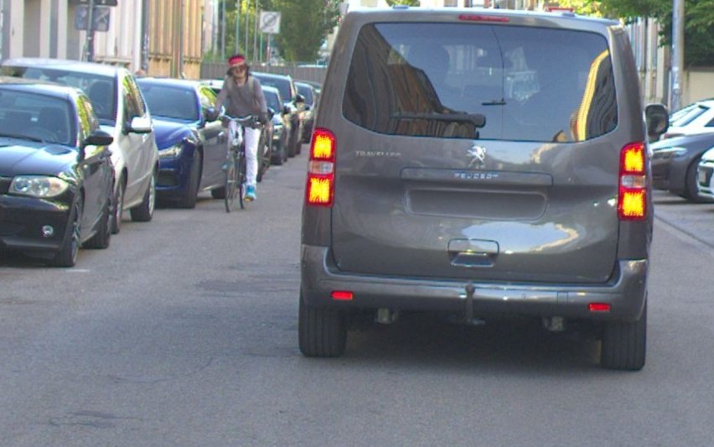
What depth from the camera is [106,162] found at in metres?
22.5

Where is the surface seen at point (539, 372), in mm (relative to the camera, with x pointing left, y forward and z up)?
(-946, 14935, -768)

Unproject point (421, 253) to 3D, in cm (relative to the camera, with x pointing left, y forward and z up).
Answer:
(-32, 1446, -15)

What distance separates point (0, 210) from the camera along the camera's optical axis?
71.0 ft

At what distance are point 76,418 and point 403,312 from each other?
2406 mm

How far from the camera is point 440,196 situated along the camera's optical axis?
14.2 m

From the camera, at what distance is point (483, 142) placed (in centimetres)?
1433

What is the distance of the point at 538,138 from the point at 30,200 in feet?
26.4

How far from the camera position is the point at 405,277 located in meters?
14.5

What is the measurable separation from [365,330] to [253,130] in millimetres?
17939

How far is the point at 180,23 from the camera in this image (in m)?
67.7

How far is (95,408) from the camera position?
42.2 feet

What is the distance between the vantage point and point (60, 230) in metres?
21.8

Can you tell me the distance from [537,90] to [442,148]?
56 centimetres

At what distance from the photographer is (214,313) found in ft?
59.0

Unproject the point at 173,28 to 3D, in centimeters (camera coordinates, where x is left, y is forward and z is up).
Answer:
(414, 6484, 436)
